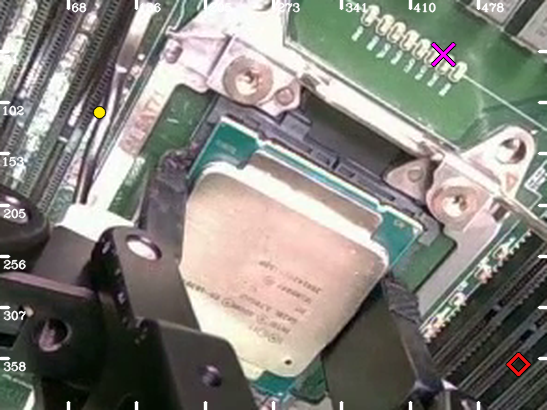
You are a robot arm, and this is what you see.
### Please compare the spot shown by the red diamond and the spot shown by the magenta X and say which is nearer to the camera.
Closer: the spot shown by the magenta X

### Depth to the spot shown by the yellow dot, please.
14.0 centimeters.

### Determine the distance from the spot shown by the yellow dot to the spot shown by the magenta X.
Looks like 6.3 centimeters.

